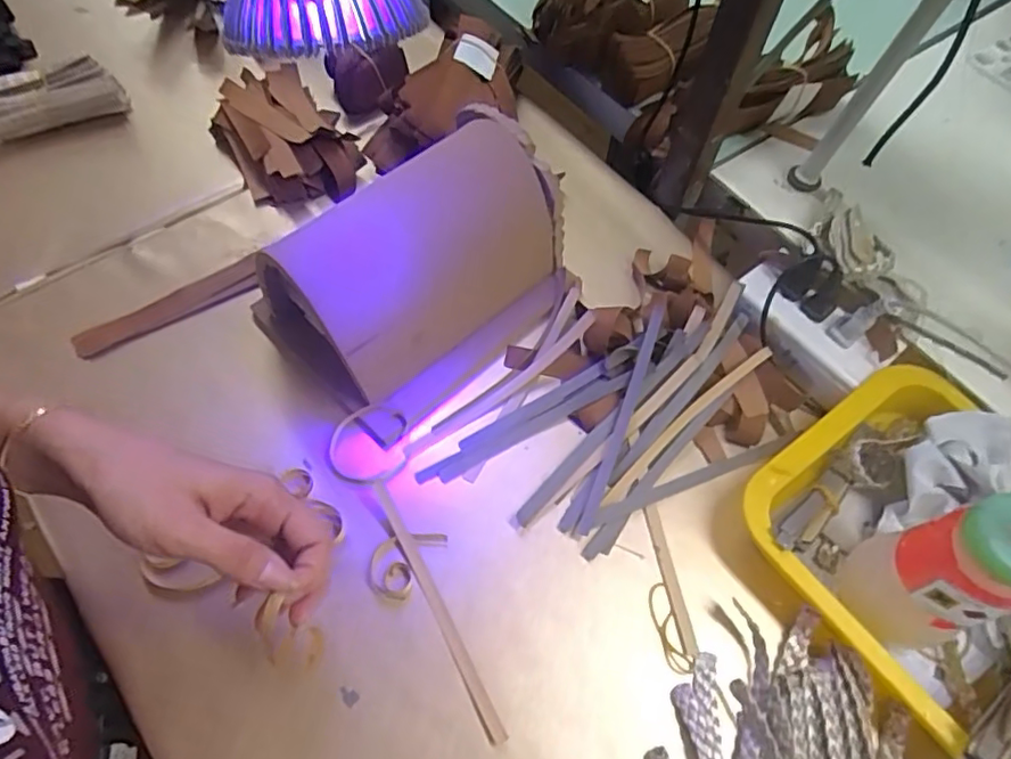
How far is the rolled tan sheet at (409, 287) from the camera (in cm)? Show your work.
Endpoints: (298, 358), (558, 184)
Actual size ≈ 22.2 cm
Size in the image = sqrt((558 - 298)^2 + (358 - 184)^2) = 313 px
Focal length ≈ 640 px
Distance = focal length * actual size / size in the image = 640 * 22.2 / 313 = 45.4 cm
